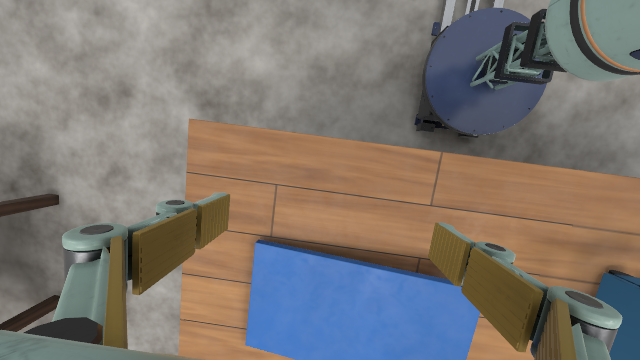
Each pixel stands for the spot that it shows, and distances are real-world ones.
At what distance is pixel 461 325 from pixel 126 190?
1.684 m

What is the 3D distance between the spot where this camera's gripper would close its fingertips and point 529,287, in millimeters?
128

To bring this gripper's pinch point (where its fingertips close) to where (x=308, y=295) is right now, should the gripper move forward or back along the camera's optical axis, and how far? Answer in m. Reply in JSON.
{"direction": "forward", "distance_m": 0.283}

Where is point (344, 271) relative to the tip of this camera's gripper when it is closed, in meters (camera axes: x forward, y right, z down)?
(0.262, 0.042, 0.147)

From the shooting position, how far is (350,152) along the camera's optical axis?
47.0 cm

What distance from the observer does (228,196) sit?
190 mm

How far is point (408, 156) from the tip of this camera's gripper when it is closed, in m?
0.334

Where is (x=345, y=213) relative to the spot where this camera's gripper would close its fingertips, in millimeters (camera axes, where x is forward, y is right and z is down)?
(293, 47, 33)

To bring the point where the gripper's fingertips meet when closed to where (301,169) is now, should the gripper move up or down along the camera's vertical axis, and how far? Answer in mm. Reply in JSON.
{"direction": "up", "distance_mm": 62}

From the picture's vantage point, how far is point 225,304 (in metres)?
0.532

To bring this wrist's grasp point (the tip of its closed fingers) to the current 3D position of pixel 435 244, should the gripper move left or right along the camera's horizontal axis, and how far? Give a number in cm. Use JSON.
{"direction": "right", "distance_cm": 8.7}

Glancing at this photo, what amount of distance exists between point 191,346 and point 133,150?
1200 millimetres

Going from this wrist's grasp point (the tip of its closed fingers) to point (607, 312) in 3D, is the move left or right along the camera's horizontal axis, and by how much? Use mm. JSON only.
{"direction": "right", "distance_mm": 106}

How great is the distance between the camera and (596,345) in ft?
0.273

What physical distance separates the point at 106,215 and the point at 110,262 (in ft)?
5.785

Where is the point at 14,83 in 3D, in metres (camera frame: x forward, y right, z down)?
(1.259, -1.712, -0.541)

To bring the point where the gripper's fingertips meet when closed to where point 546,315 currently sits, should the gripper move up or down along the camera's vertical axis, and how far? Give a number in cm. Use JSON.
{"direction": "down", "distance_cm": 2.1}

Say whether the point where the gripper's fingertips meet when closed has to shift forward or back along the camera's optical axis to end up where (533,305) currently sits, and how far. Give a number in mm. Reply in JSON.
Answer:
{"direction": "back", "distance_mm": 95}

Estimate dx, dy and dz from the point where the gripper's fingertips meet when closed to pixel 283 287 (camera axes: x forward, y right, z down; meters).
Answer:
(0.290, -0.087, 0.193)

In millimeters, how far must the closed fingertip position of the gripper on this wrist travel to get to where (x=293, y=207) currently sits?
303
